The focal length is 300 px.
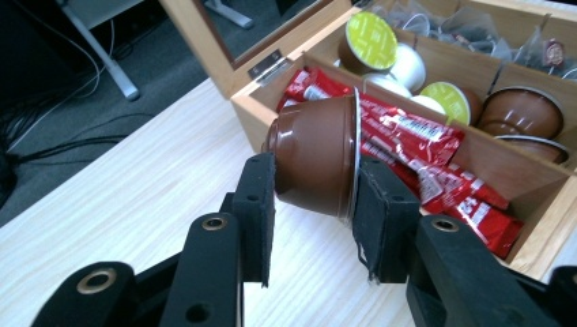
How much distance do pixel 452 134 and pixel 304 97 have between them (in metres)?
0.118

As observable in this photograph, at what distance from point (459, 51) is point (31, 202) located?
1.600 m

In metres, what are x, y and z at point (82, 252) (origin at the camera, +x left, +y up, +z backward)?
(0.196, -0.084, -0.279)

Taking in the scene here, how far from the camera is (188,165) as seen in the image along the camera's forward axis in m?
0.317

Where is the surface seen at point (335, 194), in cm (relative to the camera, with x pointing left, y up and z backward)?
(-1.6, -1.1, -10.3)

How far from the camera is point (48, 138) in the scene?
1.469 meters

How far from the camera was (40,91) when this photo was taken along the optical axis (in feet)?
4.479

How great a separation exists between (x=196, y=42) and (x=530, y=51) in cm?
26.9

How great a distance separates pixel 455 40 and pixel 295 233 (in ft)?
0.707

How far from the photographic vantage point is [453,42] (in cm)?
25.4

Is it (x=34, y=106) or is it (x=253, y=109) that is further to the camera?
(x=34, y=106)

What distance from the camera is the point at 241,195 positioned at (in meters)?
0.077

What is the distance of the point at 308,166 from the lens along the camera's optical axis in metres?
0.104

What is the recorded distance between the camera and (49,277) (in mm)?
270

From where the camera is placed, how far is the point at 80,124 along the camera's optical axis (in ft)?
4.878

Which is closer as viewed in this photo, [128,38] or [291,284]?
[291,284]

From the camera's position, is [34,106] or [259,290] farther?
[34,106]
